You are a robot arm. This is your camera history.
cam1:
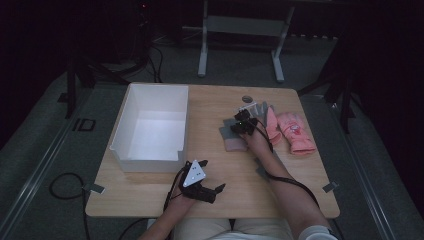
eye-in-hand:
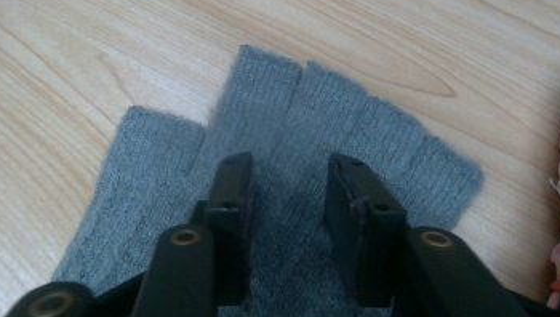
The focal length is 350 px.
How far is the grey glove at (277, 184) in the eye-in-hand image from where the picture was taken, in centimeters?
9.7 cm

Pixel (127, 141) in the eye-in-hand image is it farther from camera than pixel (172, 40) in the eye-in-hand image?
No

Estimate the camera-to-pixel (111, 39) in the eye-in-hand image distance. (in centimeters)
13.4 cm

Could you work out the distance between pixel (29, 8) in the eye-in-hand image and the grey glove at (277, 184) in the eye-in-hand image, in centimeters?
12.8 cm

